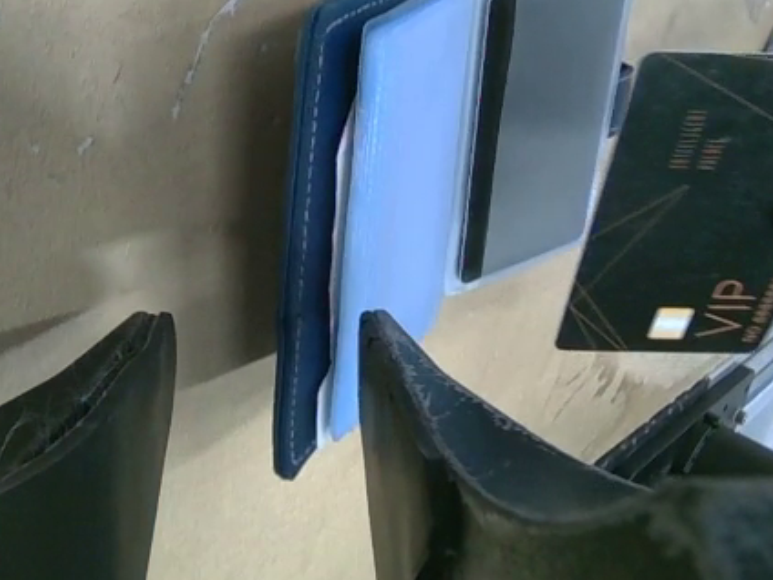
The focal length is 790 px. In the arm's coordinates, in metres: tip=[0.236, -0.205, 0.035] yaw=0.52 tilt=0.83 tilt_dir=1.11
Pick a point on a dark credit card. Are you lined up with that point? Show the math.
Dark credit card: pixel (752, 124)
Going straight down, the gripper lands at: (178, 274)
Error right in the image ≈ 0.094 m
Error up in the image ≈ 0.031 m
Image right, in the arm's axes = (cos(yaw), sin(yaw)) = (cos(0.52), sin(0.52)) = (0.868, 0.497)
Image up, in the arm's axes = (-sin(yaw), cos(yaw)) = (-0.497, 0.868)
Move = error right · image right + error up · image up = 0.094 · (0.868, 0.497) + 0.031 · (-0.497, 0.868) = (0.066, 0.074) m
Goal = tip + move = (0.236, -0.205) + (0.066, 0.074) = (0.302, -0.131) m
Distance to move = √(0.066² + 0.074²) = 0.099 m
Lined up (within 0.02 m)? 0.099 ≥ 0.02, so no
